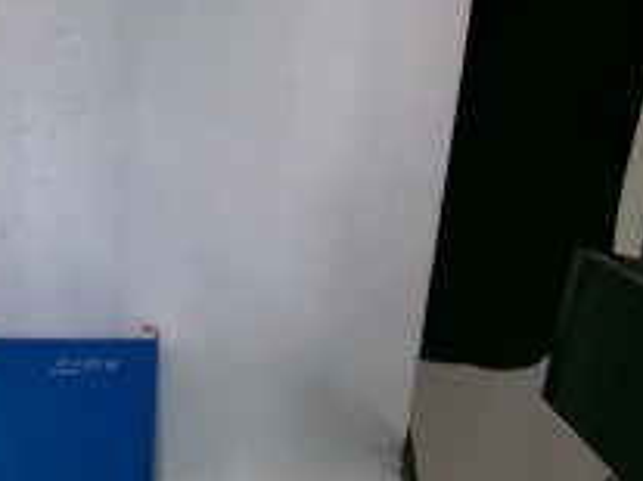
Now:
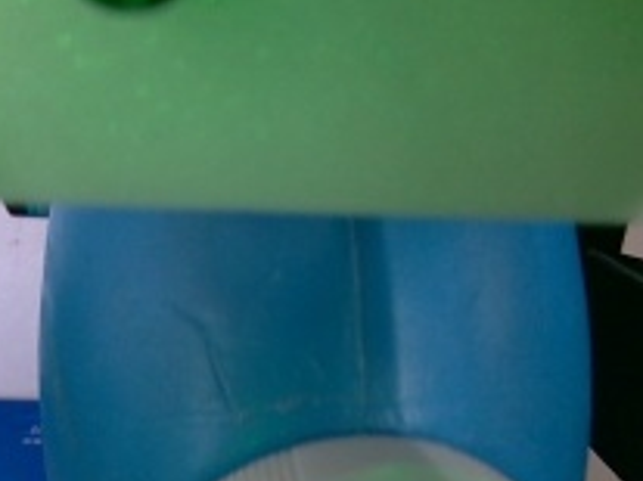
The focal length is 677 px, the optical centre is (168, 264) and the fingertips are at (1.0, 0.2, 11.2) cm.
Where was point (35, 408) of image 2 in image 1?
[62, 344]
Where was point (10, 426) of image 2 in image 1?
[39, 360]
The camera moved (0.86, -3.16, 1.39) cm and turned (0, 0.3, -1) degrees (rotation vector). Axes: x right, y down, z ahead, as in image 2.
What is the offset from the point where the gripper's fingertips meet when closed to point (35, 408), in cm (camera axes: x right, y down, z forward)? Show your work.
In image 1: (62, 344)
Lens distortion: small
Without the rotation = (62, 344) rotated by (0, -0.3, 1) degrees = (57, 342)
Shift in y = 342 - 408 = -66 px
Pixels from centre = 342 - 264 = 78 px
Depth = (focal length × move down - pixels from centre × move ahead) / shift = (677 × (-3.16) - 78 × 1.39) / (-66) = (-2139.32 - 108.42) / (-66) = -2247.74 / (-66) = 34.1 cm
Right of the camera = (x - centre x) × depth / focal length = (35 - 168) × 34.1 / 677 = -6.7 cm
Down from the camera = (y - centre y) × depth / focal length = (408 - 264) × 34.1 / 677 = 7.3 cm
From the fingertips = (right, down, depth) - fingertips = (-6.7, 7.3, 34.1) - (1.0, 0.2, 11.2) = (-7.7, 7.1, 22.9) cm
Between the fingers? no
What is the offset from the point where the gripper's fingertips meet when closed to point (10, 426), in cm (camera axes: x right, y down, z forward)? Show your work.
In image 1: (39, 360)
Lens distortion: small
Without the rotation = (39, 360) rotated by (0, -0.3, 1) degrees = (34, 358)
Shift in y = 358 - 426 = -68 px
Pixels from centre = 358 - 264 = 94 px
Depth = (focal length × move down - pixels from centre × move ahead) / shift = (677 × (-3.16) - 94 × 1.39) / (-68) = (-2139.32 - 130.66) / (-68) = -2269.98 / (-68) = 33.4 cm
Right of the camera = (x - centre x) × depth / focal length = (10 - 168) × 33.4 / 677 = -7.8 cm
Down from the camera = (y - centre y) × depth / focal length = (426 - 264) × 33.4 / 677 = 8.0 cm
From the fingertips = (right, down, depth) - fingertips = (-7.8, 8.0, 33.4) - (1.0, 0.2, 11.2) = (-8.8, 7.8, 22.2) cm
Between the fingers? no
